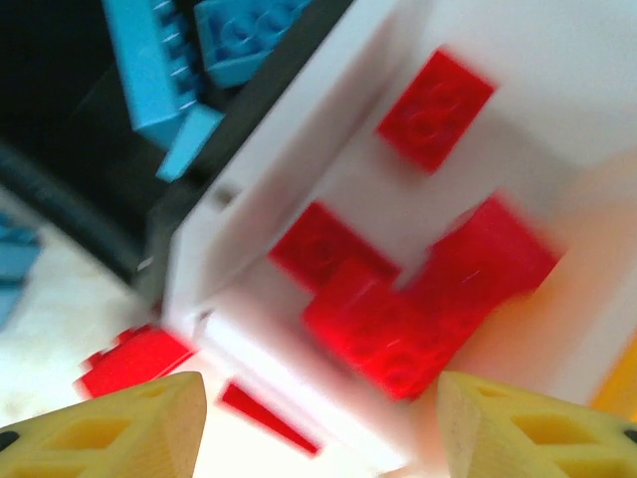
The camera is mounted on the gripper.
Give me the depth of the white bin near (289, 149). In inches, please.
4.6
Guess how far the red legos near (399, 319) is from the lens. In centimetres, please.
14.4
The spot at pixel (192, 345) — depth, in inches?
6.1
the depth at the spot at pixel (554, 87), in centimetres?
16.7
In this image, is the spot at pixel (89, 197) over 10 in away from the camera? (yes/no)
No.
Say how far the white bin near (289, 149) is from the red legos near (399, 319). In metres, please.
0.073
